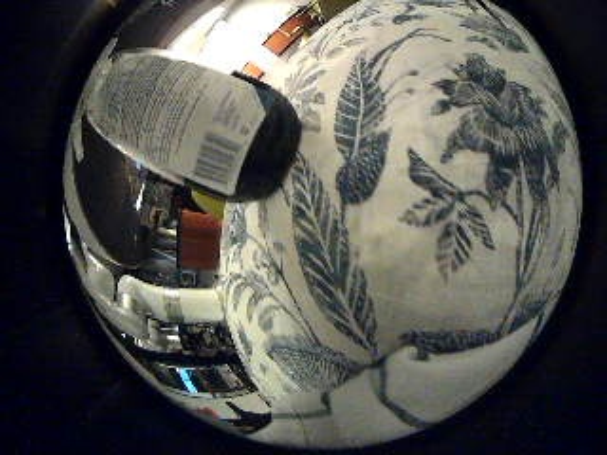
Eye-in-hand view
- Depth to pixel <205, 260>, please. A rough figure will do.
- 209 centimeters.
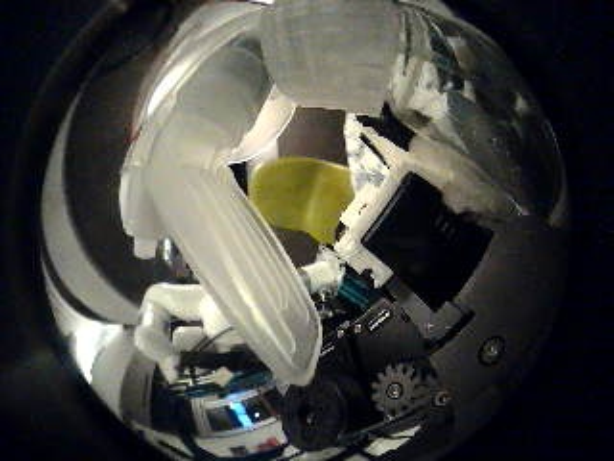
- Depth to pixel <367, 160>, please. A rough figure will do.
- 34 centimeters.
